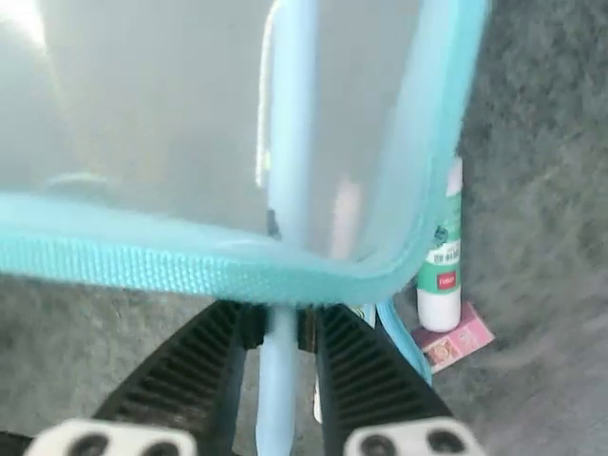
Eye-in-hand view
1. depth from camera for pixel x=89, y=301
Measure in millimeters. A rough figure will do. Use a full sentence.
The range from the camera to pixel x=89, y=301 is 221 millimetres.
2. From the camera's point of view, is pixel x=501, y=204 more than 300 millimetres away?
No.
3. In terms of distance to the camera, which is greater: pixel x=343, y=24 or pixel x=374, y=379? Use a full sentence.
Ranking pixel x=343, y=24 and pixel x=374, y=379 by depth, the farther comes out as pixel x=343, y=24.
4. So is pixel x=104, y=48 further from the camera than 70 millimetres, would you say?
Yes.
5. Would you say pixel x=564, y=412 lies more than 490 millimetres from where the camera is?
No.
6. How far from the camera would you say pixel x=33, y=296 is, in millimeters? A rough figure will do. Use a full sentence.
The distance from the camera to pixel x=33, y=296 is 219 millimetres.
